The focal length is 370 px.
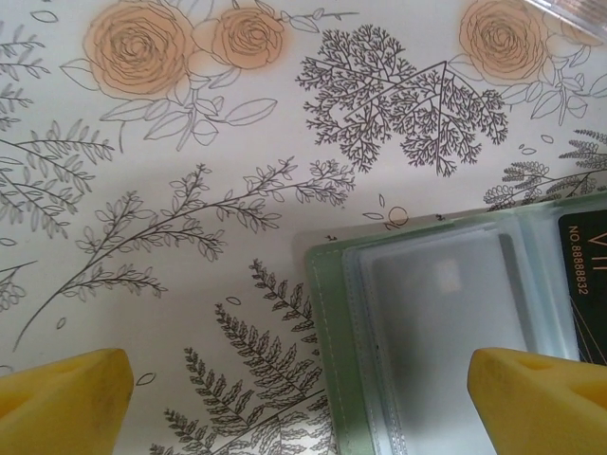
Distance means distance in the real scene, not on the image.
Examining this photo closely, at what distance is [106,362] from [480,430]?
119 millimetres

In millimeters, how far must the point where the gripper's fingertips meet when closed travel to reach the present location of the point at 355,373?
35

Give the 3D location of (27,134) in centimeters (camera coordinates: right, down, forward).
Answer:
(-10.0, -3.4, 13.1)

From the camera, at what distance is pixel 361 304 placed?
0.405ft

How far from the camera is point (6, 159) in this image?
12.9 cm

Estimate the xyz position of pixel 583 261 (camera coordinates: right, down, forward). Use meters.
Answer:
(0.102, 0.012, 0.135)

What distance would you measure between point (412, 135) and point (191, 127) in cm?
8.4

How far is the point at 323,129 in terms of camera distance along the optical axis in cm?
14.1

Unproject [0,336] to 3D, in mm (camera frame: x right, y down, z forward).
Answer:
(-102, 36, 122)

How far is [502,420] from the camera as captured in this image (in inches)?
3.31

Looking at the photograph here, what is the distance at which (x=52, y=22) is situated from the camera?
0.14 meters

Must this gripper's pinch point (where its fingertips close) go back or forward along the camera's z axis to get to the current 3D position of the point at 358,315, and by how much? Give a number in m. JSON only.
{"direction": "forward", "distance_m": 0.030}

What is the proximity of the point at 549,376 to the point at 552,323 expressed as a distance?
0.07 metres

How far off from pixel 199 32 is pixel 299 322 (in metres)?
0.12

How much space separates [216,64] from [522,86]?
0.408 ft

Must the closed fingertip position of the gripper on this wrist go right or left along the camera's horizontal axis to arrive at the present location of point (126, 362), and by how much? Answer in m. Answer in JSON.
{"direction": "left", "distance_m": 0.046}

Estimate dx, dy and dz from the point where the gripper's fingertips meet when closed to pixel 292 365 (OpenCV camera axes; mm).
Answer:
(-7, 14, 36)

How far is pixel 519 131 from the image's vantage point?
0.15 m

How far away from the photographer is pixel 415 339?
4.88 inches

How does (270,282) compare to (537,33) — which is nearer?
(270,282)

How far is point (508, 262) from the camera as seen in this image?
13.2cm

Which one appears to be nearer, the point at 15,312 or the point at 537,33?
the point at 15,312

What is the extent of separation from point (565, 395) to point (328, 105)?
0.12 m

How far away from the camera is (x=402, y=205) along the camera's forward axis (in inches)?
5.53
